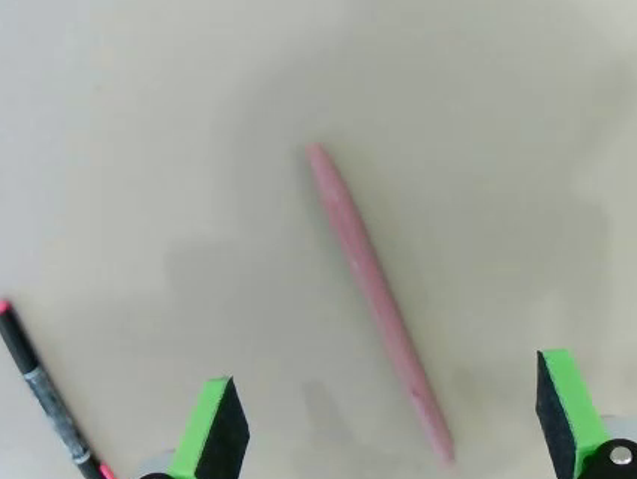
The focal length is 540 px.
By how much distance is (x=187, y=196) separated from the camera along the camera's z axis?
185 mm

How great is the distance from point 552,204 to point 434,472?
0.133 m

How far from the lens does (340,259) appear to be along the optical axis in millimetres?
187

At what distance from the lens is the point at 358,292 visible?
192 millimetres

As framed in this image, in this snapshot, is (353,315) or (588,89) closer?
(588,89)

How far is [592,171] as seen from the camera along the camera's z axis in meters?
0.162

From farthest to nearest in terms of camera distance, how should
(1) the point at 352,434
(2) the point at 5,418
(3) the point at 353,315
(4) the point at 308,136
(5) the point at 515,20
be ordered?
(2) the point at 5,418 → (1) the point at 352,434 → (3) the point at 353,315 → (4) the point at 308,136 → (5) the point at 515,20

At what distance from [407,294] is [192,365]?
0.094m

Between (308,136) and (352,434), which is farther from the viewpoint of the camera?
(352,434)

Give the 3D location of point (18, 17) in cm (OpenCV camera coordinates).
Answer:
(-11.1, -7.8, 16.5)

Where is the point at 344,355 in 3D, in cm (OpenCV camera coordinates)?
(1.0, 4.4, 20.4)

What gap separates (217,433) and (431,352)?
0.100 metres

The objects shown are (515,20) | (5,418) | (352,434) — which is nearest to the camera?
(515,20)

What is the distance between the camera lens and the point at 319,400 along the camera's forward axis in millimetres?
215

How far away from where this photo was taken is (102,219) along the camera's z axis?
193 millimetres

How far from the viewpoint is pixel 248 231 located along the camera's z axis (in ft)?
0.613

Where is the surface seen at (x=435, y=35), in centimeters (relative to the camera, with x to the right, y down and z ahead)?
(3.4, -6.1, 15.2)

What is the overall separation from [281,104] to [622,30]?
0.111 m

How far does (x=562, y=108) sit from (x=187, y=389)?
0.182 m

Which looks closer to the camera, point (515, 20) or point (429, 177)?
point (515, 20)

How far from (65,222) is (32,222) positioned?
0.056 ft

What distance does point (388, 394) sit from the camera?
209 millimetres

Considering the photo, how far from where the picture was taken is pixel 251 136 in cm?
17.3
